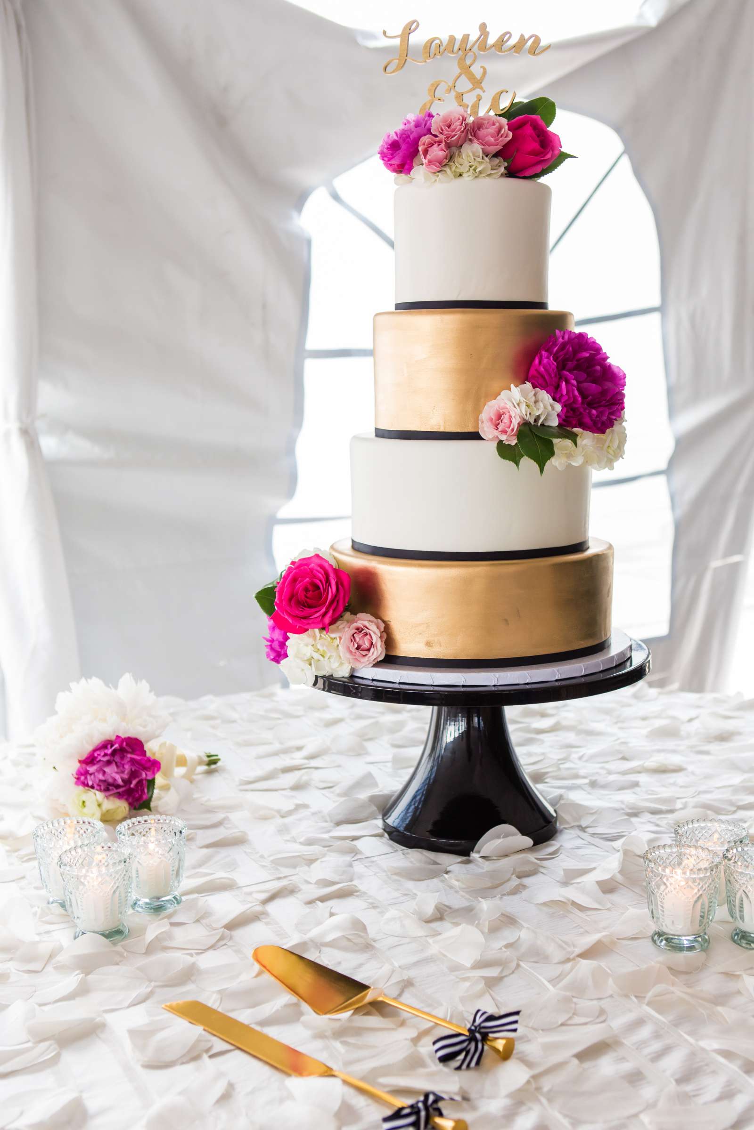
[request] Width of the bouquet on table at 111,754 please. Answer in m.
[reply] 0.17 m
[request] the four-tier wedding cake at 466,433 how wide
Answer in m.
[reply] 0.28 m
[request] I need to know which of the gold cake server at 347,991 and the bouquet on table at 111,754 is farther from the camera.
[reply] the bouquet on table
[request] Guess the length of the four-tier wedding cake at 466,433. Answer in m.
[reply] 0.58 m
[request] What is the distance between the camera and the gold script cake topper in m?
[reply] 1.76 m
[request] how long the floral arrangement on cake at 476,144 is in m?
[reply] 0.19 m
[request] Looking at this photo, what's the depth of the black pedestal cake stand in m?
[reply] 1.76 m
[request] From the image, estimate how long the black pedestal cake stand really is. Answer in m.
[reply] 0.32 m
